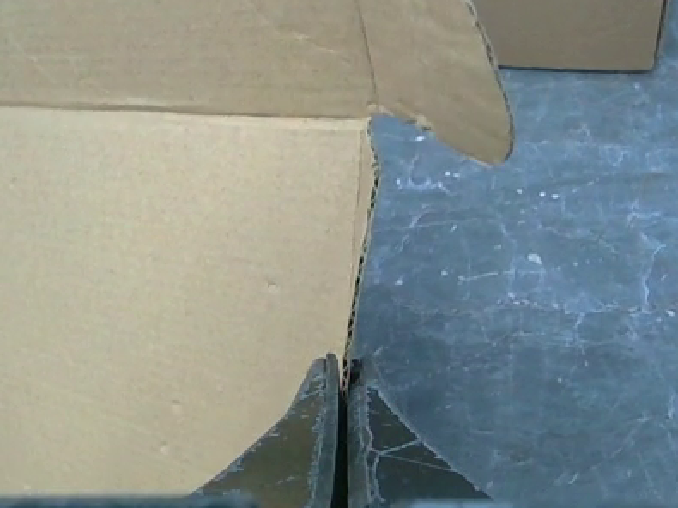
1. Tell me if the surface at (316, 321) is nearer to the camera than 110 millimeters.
no
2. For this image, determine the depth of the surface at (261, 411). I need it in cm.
approximately 19.0 centimeters
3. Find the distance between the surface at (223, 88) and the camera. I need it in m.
approximately 0.183 meters
